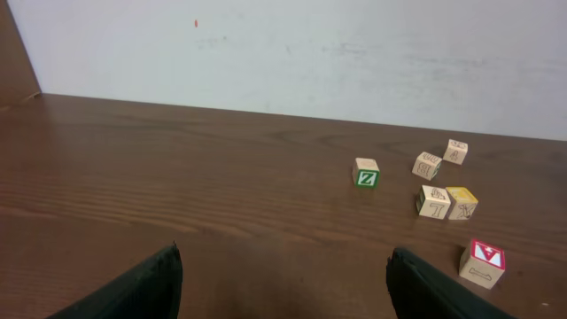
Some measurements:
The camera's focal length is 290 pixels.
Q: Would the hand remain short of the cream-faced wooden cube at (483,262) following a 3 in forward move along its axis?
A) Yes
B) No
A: A) Yes
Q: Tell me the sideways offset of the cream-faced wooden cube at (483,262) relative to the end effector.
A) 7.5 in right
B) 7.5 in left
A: A) 7.5 in right
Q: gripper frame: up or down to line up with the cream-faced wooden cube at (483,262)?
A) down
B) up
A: A) down
